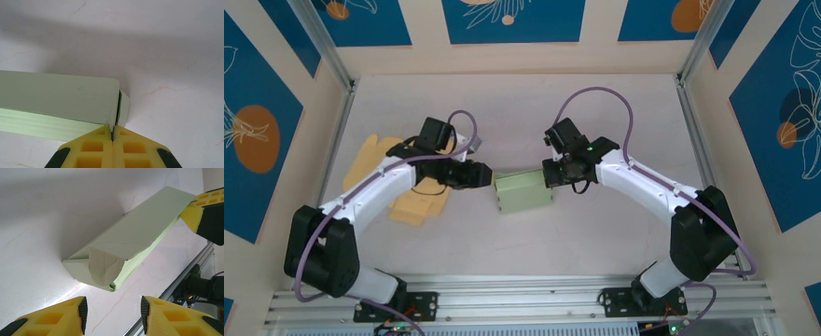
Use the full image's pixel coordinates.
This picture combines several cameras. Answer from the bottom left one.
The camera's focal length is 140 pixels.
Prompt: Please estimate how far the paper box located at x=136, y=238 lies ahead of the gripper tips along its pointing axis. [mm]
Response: 48 millimeters

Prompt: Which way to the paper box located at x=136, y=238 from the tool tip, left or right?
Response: Right

